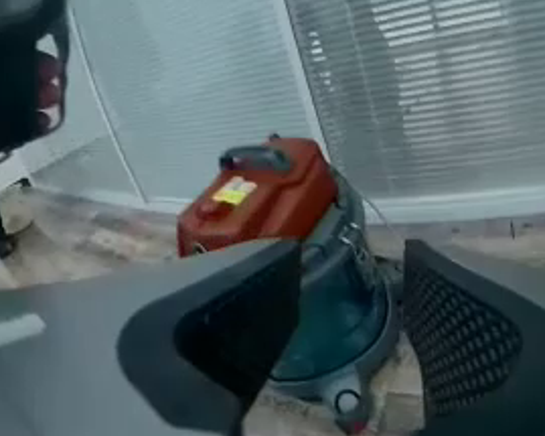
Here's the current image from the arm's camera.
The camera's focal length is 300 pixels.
Question: how far past the spot at pixel 246,209 is the spot at pixel 110,232, depth-wise
[A] 0.652 metres
[B] 1.093 metres
Answer: B

Question: Do you think the spot at pixel 140,63 or the spot at pixel 487,49 is closer to the camera?
[A] the spot at pixel 487,49
[B] the spot at pixel 140,63
Answer: A

Question: Which one is closer up, the spot at pixel 266,92 or the spot at pixel 114,224?
[A] the spot at pixel 114,224
[B] the spot at pixel 266,92
Answer: B

Question: What is the depth value of the spot at pixel 339,368?
[A] 0.795 metres
[B] 0.229 metres
[C] 0.525 metres
[D] 0.347 metres
Answer: C

Question: How much is the distance from the spot at pixel 110,232 to the spot at pixel 487,49?
[A] 0.811 metres
[B] 1.672 metres
Answer: B

